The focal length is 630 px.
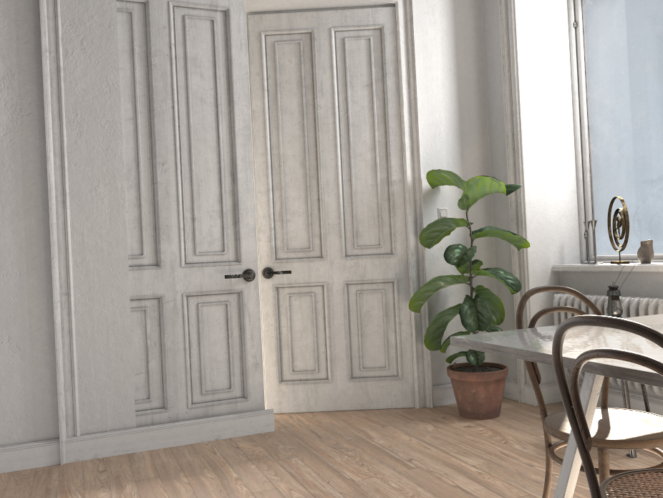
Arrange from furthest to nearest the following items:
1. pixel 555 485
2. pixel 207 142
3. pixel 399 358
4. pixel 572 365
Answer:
pixel 399 358, pixel 207 142, pixel 555 485, pixel 572 365

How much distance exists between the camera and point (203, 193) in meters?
3.93

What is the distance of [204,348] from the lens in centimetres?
390

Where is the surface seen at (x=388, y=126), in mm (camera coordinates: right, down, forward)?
(396, -853, 4432)

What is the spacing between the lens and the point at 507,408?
4.28m

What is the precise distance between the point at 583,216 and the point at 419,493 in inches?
99.8

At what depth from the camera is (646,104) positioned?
4.01 m

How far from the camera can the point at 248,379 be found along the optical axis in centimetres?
397

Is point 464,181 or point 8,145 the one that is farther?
point 464,181

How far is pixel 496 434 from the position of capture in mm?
3679

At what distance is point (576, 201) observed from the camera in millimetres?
4519

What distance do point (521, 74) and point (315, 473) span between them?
295cm

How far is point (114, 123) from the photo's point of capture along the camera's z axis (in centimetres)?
371

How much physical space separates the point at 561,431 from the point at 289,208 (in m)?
2.71

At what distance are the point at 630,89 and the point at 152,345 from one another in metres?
3.42

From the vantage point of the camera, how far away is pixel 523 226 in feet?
14.3

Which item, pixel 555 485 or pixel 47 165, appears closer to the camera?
pixel 555 485

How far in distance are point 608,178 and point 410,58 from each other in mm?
1580

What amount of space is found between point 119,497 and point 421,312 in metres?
2.29

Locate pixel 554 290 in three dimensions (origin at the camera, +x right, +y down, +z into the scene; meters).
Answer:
(0.89, 0.17, 2.53)

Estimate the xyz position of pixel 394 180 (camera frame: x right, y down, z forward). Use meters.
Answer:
(0.44, -0.47, 4.43)

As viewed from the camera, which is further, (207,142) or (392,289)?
(392,289)

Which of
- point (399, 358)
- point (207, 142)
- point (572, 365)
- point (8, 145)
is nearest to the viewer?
point (572, 365)
